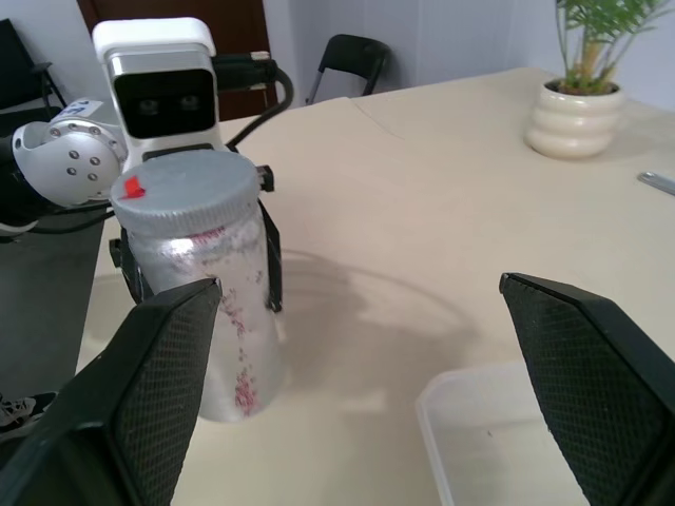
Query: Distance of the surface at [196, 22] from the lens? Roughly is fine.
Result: around 18 cm
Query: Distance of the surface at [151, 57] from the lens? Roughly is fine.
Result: around 17 cm
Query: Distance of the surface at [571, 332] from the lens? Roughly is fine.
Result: around 7 cm
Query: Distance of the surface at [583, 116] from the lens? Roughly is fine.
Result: around 48 cm
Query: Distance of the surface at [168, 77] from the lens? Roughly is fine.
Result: around 17 cm
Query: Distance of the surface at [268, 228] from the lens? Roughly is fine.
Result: around 21 cm
